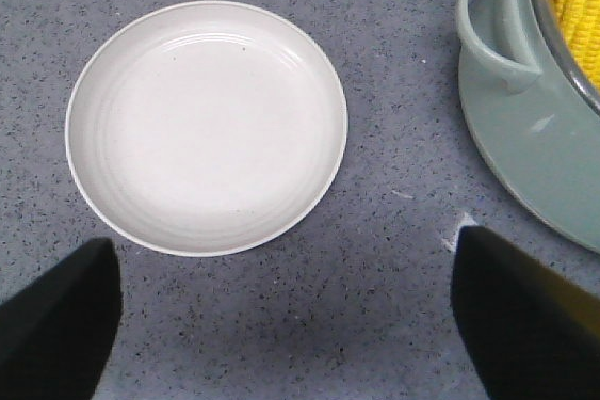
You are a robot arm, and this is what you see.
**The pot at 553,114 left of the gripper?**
No.

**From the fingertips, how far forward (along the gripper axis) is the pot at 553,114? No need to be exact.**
7 inches.

